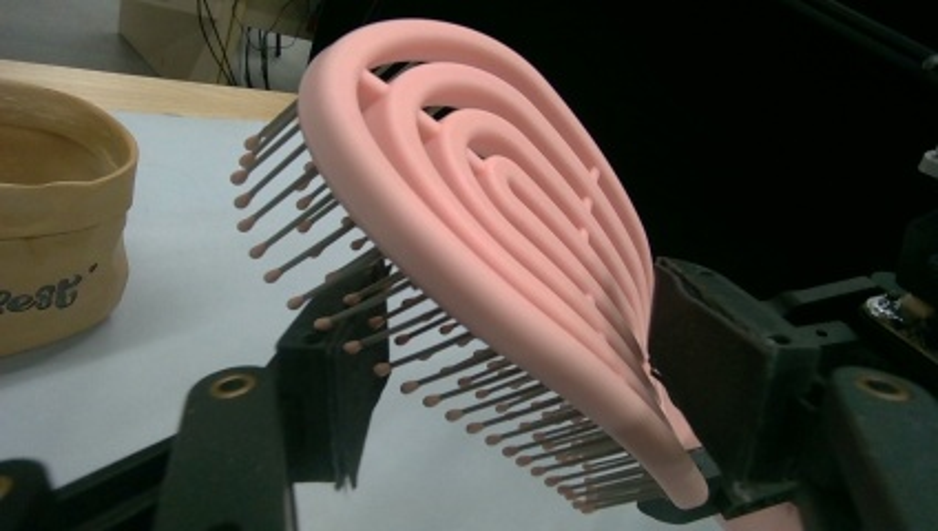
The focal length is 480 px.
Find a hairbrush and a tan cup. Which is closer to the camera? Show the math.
Hairbrush: at (538, 321), depth ≈ 6.7 cm
Tan cup: at (67, 144), depth ≈ 18.6 cm
Depths: 6.7 < 18.6
Closer to the camera: hairbrush
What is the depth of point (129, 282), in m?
0.223
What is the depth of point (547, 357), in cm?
6.7
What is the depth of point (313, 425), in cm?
7.4
